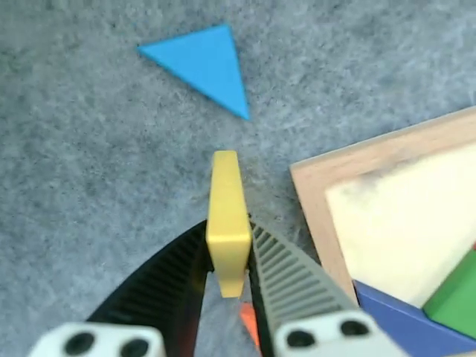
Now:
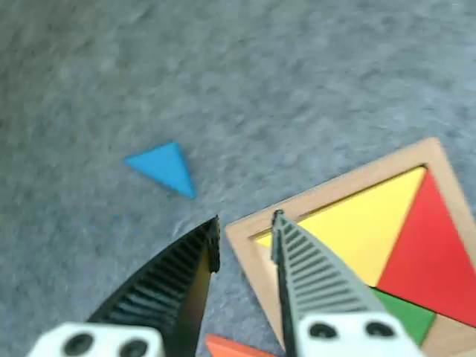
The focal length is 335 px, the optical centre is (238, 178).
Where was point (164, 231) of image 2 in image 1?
[193, 167]
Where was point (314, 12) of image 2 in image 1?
out of view
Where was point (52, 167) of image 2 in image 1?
[14, 53]
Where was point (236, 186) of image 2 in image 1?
[312, 108]
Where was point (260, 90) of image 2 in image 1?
out of view
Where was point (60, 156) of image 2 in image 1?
[28, 35]
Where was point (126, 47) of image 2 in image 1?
out of view
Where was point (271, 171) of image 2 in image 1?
[372, 89]
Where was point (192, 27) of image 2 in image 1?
out of view
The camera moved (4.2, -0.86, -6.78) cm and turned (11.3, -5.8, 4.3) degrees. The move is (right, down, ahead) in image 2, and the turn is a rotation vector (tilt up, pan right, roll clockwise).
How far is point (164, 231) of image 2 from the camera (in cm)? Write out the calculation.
In image 1: (193, 167)
Lens distortion: small
Corrected for the turn = (193, 167) rotated by (-11.3, 5.8, -4.3) degrees = (229, 236)
Parallax in x = 229 - 164 = 65 px
Pixels from centre = 229 - 238 = -9 px
Depth = (focal length × move right - pixels from centre × move ahead) / parallax = (335 × 4.2 - (-9) × (-6.78)) / 65 = (1407 - 61.02) / 65 = 1345.98 / 65 = 20.7 cm
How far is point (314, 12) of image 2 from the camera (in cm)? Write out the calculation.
In image 1: out of view, so can't triangulate
Depth ≈ 17.8 cm
